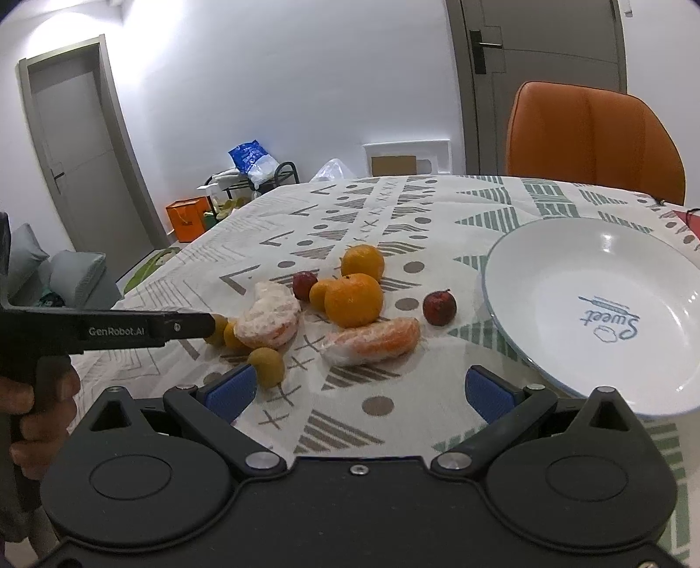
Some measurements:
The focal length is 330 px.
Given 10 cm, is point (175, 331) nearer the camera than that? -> no
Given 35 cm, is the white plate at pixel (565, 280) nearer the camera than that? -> yes
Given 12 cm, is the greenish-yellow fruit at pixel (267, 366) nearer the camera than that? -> no
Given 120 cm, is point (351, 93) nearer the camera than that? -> no
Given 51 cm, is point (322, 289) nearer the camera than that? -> yes
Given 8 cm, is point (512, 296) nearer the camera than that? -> no
